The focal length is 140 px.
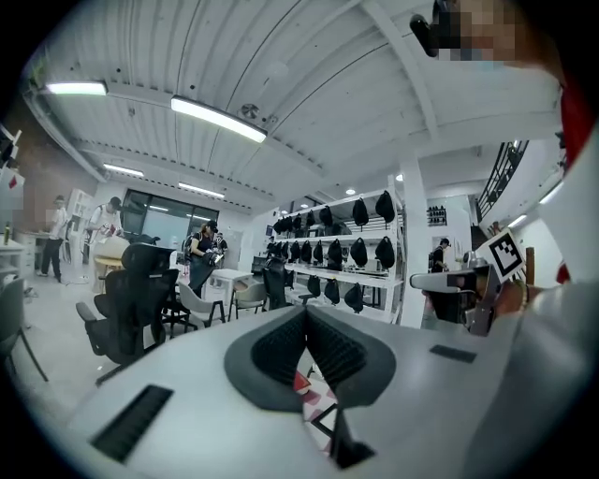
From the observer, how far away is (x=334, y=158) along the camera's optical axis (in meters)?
2.243

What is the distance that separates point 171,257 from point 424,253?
570.9 cm

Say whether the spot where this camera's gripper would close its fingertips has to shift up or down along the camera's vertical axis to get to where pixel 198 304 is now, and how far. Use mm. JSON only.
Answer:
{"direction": "down", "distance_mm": 581}

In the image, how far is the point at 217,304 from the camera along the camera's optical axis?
122.5 centimetres

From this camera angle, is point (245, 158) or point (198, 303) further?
point (245, 158)

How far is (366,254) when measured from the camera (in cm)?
121.6

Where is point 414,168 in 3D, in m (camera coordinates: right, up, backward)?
(1.368, 0.846, -1.362)

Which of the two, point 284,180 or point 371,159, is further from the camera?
point 284,180

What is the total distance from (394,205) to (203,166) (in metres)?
3.649

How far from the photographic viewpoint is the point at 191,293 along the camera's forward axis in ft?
3.501

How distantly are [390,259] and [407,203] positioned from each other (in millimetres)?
846

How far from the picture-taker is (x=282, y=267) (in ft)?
5.094

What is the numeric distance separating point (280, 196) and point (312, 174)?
5.895 feet

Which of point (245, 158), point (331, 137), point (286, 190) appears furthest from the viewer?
point (286, 190)

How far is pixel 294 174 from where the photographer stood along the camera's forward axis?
2.849 meters

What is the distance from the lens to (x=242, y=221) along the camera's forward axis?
15.501 ft

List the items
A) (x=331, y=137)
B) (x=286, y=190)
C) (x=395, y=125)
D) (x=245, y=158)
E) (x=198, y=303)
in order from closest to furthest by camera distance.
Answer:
1. (x=198, y=303)
2. (x=395, y=125)
3. (x=331, y=137)
4. (x=245, y=158)
5. (x=286, y=190)

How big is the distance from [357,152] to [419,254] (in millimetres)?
1762

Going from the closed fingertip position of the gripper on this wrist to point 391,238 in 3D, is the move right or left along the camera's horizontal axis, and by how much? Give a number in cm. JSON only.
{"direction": "right", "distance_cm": 73.8}

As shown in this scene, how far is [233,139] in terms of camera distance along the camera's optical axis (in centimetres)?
190.3

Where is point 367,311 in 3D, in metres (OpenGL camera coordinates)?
(0.771, -0.877, -1.483)

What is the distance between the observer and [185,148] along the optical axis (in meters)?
1.961

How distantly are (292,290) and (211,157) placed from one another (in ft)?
9.596

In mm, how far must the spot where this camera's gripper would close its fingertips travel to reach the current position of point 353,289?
1247

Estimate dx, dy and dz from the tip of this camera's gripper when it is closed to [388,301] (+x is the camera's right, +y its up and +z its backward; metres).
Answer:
(0.695, -0.471, -0.879)

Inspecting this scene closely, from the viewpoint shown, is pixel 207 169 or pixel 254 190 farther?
pixel 254 190

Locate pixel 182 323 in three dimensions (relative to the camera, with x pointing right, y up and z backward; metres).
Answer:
(-1.572, -1.121, -1.336)
